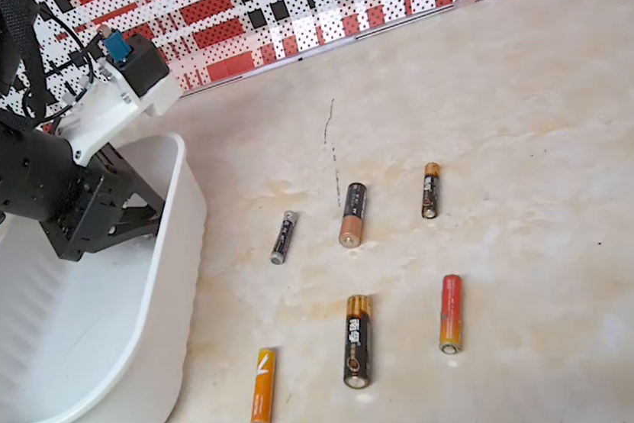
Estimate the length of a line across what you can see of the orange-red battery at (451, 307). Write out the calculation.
Physical size ~ 4.2 cm
Edge pixels: (450, 353), (453, 275)
Size in the image = sqrt((453 - 450)**2 + (353 - 275)**2) = 78 px
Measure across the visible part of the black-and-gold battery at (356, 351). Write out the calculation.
Physical size ~ 5.0 cm
Edge pixels: (356, 388), (357, 295)
Size in the image = sqrt((357 - 356)**2 + (388 - 295)**2) = 93 px
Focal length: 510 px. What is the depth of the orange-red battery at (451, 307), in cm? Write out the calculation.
Distance = focal length * physical size / size in the image = 510 * 4.2 / 78 = 27.5 cm
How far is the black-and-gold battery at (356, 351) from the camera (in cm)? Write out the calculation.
Distance = focal length * physical size / size in the image = 510 * 5.0 / 93 = 27.4 cm
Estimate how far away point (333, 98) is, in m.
0.497
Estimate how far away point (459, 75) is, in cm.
44.5
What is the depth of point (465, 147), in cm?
37.7
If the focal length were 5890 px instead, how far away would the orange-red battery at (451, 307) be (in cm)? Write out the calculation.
Distance = focal length * physical size / size in the image = 5890 * 4.2 / 78 = 317.2 cm
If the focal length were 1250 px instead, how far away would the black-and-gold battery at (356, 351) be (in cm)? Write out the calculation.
Distance = focal length * physical size / size in the image = 1250 * 5.0 / 93 = 67.2 cm
